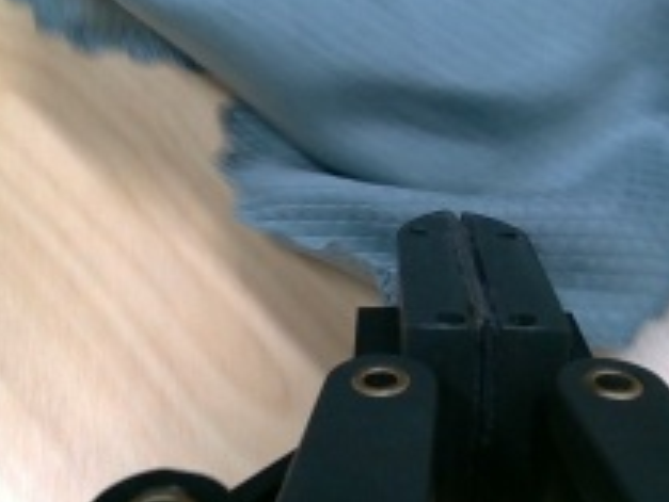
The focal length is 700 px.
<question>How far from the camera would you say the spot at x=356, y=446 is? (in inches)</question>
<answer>2.4 in</answer>
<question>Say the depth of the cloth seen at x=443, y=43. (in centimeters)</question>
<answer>15.2 cm</answer>
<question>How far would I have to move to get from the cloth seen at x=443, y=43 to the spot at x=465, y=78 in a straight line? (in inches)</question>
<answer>0.6 in</answer>
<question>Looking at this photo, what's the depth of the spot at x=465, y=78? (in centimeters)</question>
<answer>14.3 cm</answer>
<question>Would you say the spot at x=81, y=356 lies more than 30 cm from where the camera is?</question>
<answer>no</answer>
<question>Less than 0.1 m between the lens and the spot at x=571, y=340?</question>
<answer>yes</answer>
